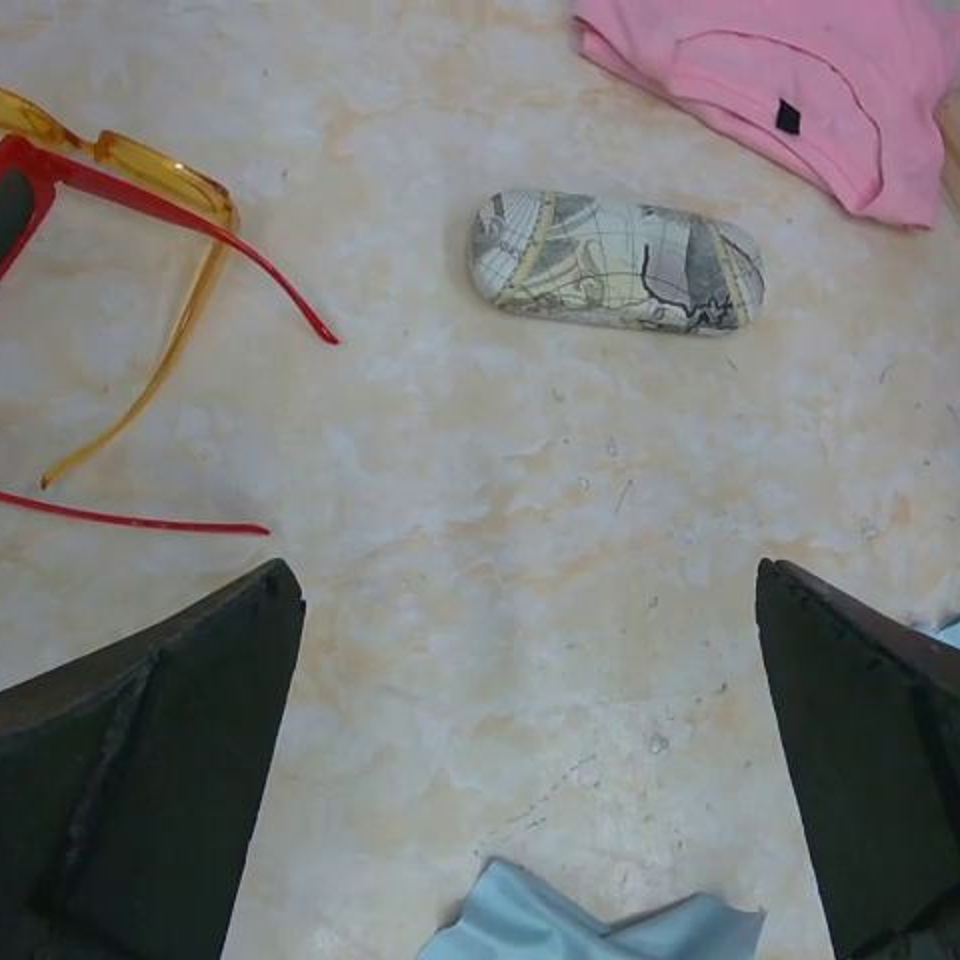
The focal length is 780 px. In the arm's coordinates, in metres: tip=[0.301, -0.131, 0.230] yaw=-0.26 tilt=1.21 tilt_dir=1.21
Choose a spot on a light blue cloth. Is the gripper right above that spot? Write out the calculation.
Light blue cloth: at (517, 919)
Spot straight below the gripper: (410, 675)
Error right in the picture ≈ 0.049 m
Error up in the picture ≈ -0.100 m
Picture right, in the arm's axes = (cos(yaw), sin(yaw)) = (cos(-0.26), sin(-0.26)) = (0.966, -0.257)
Picture up, in the arm's axes = (-sin(yaw), cos(yaw)) = (0.257, 0.966)
Move = error right × picture right + error up × picture up = 0.049 × (0.966, -0.257) + (-0.100) × (0.257, 0.966) = (0.022, -0.109) m
New position = tip + move = (0.301, -0.131) + (0.022, -0.109) = (0.323, -0.240) m
Distance to move = √(0.022² + (-0.109)²) = 0.111 m
Lined up (within 0.02 m)? 0.111 ≥ 0.02, so no
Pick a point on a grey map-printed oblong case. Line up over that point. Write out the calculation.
Grey map-printed oblong case: at (579, 259)
Spot straight below the gripper: (410, 675)
Error right in the picture ≈ 0.068 m
Error up in the picture ≈ 0.196 m
Picture right, in the arm's axes = (cos(yaw), sin(yaw)) = (cos(-0.26), sin(-0.26)) = (0.966, -0.257)
Picture up, in the arm's axes = (-sin(yaw), cos(yaw)) = (0.257, 0.966)
Move = error right × picture right + error up × picture up = 0.068 × (0.966, -0.257) + 0.196 × (0.257, 0.966) = (0.116, 0.172) m
New position = tip + move = (0.301, -0.131) + (0.116, 0.172) = (0.417, 0.041) m
Distance to move = √(0.116² + 0.172²) = 0.207 m
Lined up already (within 0.02 m)? 0.207 ≥ 0.02, so no
